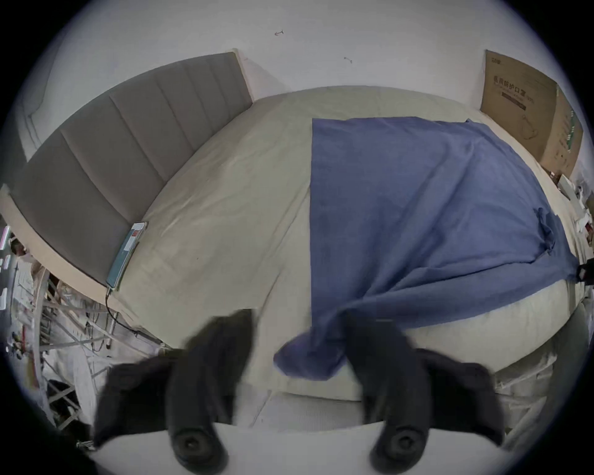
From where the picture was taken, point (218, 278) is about 191 millimeters away.
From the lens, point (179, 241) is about 243 millimeters away.
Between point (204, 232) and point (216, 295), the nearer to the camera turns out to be point (216, 295).
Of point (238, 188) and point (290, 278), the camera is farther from point (238, 188).
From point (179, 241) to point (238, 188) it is 131 millimeters.
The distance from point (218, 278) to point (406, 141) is 402 millimeters.
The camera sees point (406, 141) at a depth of 271 millimeters.
